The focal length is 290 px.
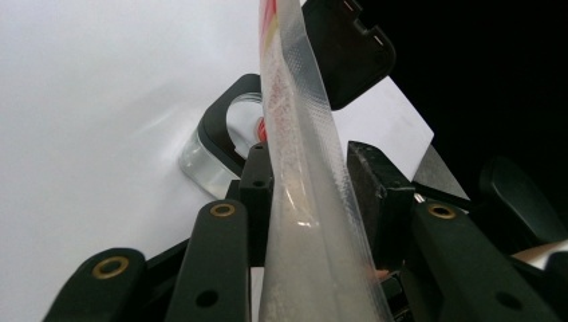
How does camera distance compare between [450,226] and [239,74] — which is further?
[239,74]

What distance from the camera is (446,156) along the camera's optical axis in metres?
1.284

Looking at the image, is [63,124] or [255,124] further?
[255,124]

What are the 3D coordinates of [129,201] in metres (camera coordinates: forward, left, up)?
(0.227, 0.121, -0.032)

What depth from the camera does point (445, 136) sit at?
3.976 feet

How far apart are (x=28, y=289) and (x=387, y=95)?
450 mm

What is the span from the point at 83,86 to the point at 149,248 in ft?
0.464

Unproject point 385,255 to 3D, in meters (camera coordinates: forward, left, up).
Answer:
(0.081, -0.028, -0.026)

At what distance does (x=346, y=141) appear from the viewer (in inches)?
14.56

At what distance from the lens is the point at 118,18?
0.267 m

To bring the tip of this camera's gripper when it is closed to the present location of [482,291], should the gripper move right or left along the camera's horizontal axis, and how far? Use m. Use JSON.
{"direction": "right", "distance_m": 0.025}

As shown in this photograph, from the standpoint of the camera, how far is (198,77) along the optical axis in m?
0.292

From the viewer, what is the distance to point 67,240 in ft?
0.656

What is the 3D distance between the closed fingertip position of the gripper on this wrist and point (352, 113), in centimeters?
30.0

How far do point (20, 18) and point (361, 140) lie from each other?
35.5cm

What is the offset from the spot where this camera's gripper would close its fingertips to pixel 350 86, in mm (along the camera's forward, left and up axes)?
(99, -38, 56)

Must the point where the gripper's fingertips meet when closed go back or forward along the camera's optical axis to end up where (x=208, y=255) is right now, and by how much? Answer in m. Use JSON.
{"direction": "back", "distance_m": 0.052}

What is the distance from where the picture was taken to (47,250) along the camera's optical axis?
193 millimetres

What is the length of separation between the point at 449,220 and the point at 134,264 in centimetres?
7.2

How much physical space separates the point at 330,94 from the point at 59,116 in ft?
0.677

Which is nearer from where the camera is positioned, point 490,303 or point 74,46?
point 490,303

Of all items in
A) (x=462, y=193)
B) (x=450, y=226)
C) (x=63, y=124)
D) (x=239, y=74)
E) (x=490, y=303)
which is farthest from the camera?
(x=462, y=193)

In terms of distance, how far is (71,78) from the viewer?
0.232 meters

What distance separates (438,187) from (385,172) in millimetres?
1625

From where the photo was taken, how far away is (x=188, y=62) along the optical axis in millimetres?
291

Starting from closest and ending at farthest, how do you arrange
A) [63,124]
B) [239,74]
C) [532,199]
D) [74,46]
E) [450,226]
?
1. [450,226]
2. [63,124]
3. [74,46]
4. [239,74]
5. [532,199]

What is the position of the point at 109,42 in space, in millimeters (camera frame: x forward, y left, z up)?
(256, 155, 105)
